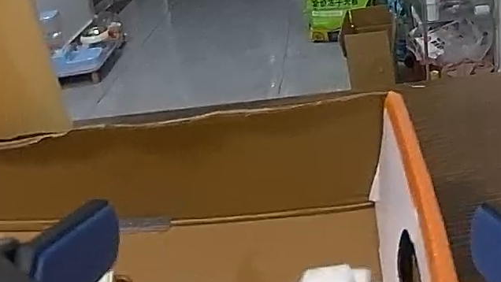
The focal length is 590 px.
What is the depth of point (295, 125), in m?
0.305
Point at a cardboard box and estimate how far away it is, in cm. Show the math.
Pixel: (367, 39)
Opposite edges: (342, 49), (394, 48)
Size in pixels = sqrt((394 - 342)^2 + (49 - 48)^2) = 52 px
True size: about 18.0 cm
Depth = focal length * true size / size in pixels = 590 * 18.0 / 52 = 204.2 cm
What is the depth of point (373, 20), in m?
2.151
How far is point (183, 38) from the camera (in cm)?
323.1
